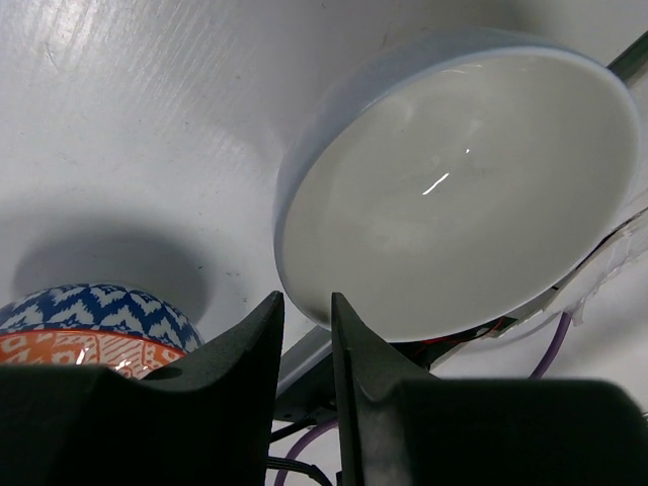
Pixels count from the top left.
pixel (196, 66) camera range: 13.9 cm.
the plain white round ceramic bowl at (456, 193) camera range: 16.7 cm.
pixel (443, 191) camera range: 16.7 cm.
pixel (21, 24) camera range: 12.2 cm.
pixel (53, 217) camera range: 17.2 cm.
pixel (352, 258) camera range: 16.2 cm.
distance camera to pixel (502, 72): 12.6 cm.
